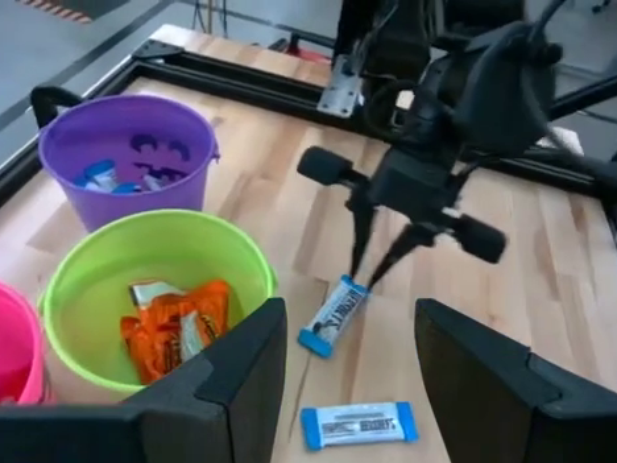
Operator: Determine whether the green cup located at [176, 246] lies to the left or right of the gripper fingers in image coordinates.
Robot: Left.
Operator: As seen in the frame, on which horizontal side of the purple cup located at [144, 131] are the fingertips?
Robot: Right.
Operator: For the purple cup located at [144, 131] to reach the green cup located at [176, 246], which vertical direction in the image does it need to move?
Robot: Down.
Operator: would the gripper's fingertips end up short of the green cup located at [176, 246] after going 0.2 meters forward? Write 1 for yes and 0 for no.
Robot: 1
